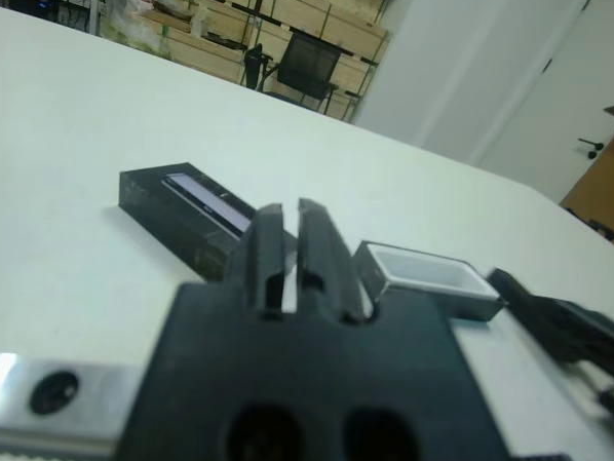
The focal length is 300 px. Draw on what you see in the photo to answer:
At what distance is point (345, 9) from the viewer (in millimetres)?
2633

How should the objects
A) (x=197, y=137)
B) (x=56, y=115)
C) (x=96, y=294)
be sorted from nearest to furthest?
(x=96, y=294)
(x=56, y=115)
(x=197, y=137)

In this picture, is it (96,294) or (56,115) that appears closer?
(96,294)

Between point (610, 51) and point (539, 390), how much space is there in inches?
120.28

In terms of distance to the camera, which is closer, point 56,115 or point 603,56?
point 56,115

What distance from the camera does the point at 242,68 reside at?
2.498 meters

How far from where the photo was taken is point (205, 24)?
2.492 meters

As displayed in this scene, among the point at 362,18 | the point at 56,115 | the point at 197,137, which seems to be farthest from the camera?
the point at 362,18

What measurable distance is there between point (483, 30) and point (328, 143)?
2850 millimetres

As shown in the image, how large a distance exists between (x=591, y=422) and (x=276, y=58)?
9.375 feet

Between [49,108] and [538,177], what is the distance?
2955 mm

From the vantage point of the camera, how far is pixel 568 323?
230 millimetres

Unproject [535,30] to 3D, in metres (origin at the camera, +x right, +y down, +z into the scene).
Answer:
(1.847, -1.620, 2.493)

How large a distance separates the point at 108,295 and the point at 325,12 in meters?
3.067

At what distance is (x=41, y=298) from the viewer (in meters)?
0.128

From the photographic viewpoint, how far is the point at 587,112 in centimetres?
217.5

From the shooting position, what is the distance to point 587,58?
227.0 centimetres

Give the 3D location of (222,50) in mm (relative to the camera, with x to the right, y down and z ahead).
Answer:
(-677, -1438, 2399)

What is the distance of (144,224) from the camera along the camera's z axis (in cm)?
18.6

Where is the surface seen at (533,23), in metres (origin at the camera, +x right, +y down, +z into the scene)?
(1.816, -1.665, 2.469)

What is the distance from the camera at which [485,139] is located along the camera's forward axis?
2.942m

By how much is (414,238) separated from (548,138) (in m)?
2.824

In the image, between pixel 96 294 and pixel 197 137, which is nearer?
pixel 96 294
